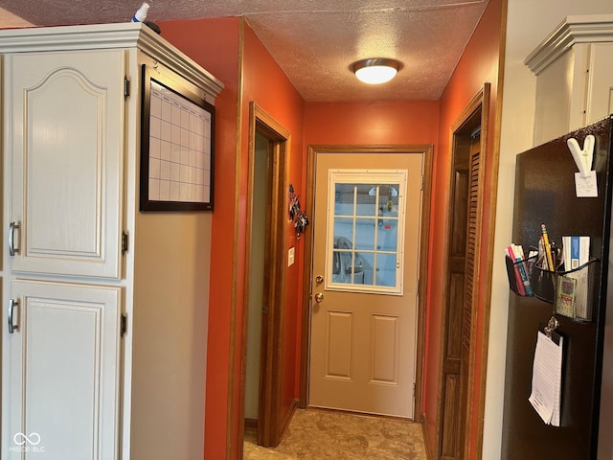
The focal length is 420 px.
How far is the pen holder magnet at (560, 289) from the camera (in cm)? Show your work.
Endpoints: (531, 286), (598, 286)
True size ~ 15.8 cm
Size in the image = 598 - 531 = 67 px
Distance = focal length * true size / size in the image = 420 * 15.8 / 67 = 99.0 cm
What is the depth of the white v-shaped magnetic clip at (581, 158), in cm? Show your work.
Endpoints: (586, 136), (586, 177)
True size ~ 9.6 cm
Size in the image = 177 - 136 = 41 px
Distance = focal length * true size / size in the image = 420 * 9.6 / 41 = 98.3 cm
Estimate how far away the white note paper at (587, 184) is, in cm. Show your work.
Endpoints: (591, 170), (591, 197)
True size ~ 6.3 cm
Size in the image = 197 - 170 = 27 px
Distance = focal length * true size / size in the image = 420 * 6.3 / 27 = 98.0 cm
